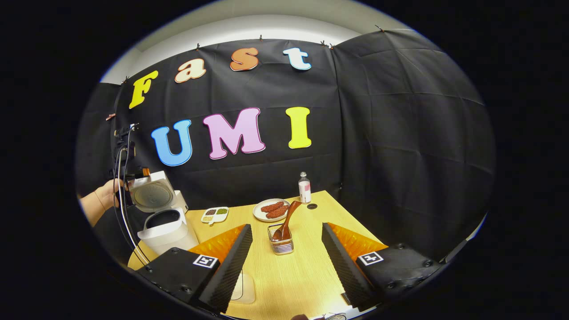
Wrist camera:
The image puts pixel (274, 150) at a depth of 89.6 centimetres.
The image puts pixel (278, 163) at a depth of 91.7 centimetres.
The image puts pixel (358, 211) at a depth of 90.0 centimetres.
